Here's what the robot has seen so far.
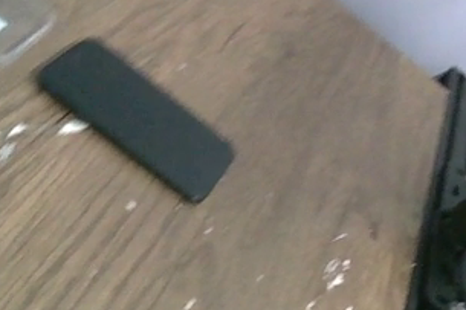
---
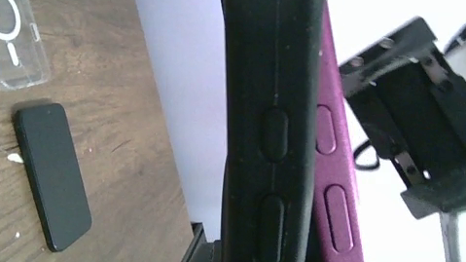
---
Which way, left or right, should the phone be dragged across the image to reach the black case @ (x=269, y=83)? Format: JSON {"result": "right"}
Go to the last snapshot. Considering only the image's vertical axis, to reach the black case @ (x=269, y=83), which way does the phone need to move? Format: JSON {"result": "up"}
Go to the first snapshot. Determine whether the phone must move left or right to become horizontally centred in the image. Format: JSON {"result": "right"}
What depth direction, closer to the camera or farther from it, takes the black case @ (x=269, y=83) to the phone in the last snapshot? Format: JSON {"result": "farther"}
